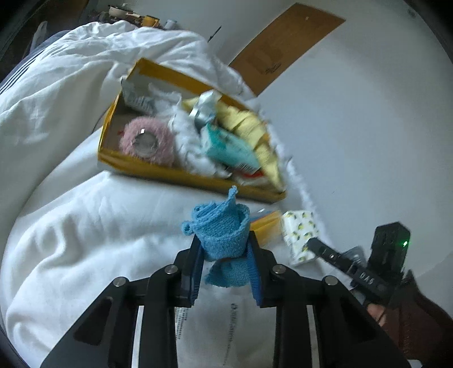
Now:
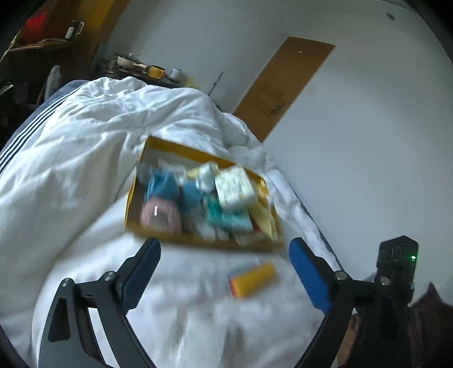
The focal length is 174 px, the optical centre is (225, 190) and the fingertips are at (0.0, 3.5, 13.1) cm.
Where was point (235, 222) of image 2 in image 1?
[240, 156]
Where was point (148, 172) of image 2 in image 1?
[136, 95]
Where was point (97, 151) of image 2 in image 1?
[77, 75]
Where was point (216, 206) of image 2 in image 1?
[218, 136]
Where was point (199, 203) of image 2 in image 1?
[196, 133]
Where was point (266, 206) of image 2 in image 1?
[270, 150]
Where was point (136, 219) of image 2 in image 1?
[115, 145]
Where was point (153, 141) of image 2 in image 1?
[144, 64]
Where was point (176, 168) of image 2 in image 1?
[169, 95]
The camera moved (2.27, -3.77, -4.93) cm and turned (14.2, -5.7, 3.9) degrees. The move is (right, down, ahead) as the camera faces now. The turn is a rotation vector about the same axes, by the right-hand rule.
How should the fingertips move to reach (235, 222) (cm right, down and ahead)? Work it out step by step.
In image 1: (240, 156)
Lens distortion: small
Corrected for the turn = (240, 156) rotated by (-14.2, 5.7, -3.9) degrees = (256, 198)
Shift in y = 198 - 222 = -24 px
Pixels from centre = 198 - 190 = 8 px
Depth = (focal length * move down - pixels from centre * move ahead) / shift = (174 * (-3.77) - 8 * (-4.93)) / (-24) = (-655.98 - (-39.44)) / (-24) = -616.54 / (-24) = 25.7 cm
Right of the camera = (x - centre x) * depth / focal length = (235 - 225) * 25.7 / 174 = 1.5 cm
Down from the camera = (y - centre y) * depth / focal length = (222 - 190) * 25.7 / 174 = 4.7 cm
From the fingertips = (right, down, depth) - fingertips = (1.5, 4.7, 25.7) - (0.0, 3.5, 13.1) = (1.5, 1.2, 12.6) cm
Between the fingers? no
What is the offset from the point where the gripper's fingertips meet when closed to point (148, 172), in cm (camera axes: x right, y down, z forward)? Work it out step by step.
In image 1: (136, 95)
Lens distortion: too large to triangulate
Depth by eye ~ 24.9 cm
Right of the camera ~ -11.8 cm
Down from the camera ~ -2.7 cm
From the fingertips = (right, down, depth) - fingertips = (-11.8, -2.7, 24.9) - (0.0, 3.5, 13.1) = (-11.8, -6.2, 11.8) cm
Between the fingers? no
